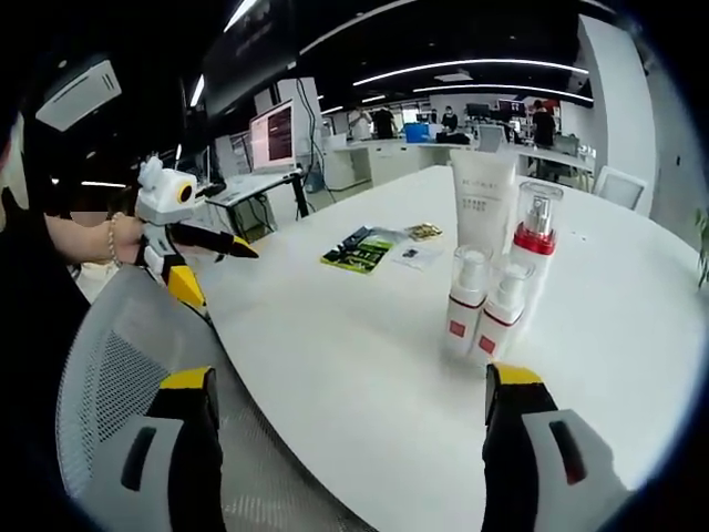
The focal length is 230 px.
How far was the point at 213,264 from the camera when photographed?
531mm

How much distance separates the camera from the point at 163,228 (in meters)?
0.216

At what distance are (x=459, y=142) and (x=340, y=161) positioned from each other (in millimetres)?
1991

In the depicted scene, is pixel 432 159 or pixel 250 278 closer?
pixel 250 278

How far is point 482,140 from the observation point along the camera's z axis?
1765mm

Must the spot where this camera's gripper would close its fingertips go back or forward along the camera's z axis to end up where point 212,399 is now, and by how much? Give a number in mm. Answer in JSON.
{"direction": "back", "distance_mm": 51}

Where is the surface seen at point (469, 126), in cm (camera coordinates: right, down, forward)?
(271.4, -322.1, 419.1)

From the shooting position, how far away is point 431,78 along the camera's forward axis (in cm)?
395.1

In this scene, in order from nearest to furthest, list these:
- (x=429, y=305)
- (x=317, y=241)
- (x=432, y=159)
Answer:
(x=429, y=305), (x=317, y=241), (x=432, y=159)

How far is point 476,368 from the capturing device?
19.5 cm

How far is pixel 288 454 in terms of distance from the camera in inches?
6.32

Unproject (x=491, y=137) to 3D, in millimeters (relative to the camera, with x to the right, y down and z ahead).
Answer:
(1286, -1183, 1629)

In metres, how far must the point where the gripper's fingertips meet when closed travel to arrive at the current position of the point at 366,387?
0.103

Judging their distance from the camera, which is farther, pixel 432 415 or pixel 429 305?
pixel 429 305

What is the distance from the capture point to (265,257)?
499 millimetres

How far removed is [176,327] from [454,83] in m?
6.324

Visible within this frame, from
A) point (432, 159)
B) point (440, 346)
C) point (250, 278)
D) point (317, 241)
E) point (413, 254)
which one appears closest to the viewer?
point (440, 346)

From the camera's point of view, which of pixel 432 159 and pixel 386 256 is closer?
pixel 386 256

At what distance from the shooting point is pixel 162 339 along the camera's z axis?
206 mm

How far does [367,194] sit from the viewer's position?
2.537 ft

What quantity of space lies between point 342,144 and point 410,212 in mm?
3363

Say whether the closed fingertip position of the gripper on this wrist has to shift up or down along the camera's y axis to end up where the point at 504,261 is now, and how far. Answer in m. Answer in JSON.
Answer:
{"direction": "up", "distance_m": 0.059}

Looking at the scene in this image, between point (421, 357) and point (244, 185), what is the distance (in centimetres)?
74.3

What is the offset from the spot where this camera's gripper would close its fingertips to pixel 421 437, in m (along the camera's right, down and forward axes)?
(0.048, 0.089, 0.026)

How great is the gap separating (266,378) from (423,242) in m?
0.352

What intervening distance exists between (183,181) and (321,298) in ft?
0.832

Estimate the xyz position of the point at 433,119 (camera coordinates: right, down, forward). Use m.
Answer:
(2.076, -3.718, 4.787)
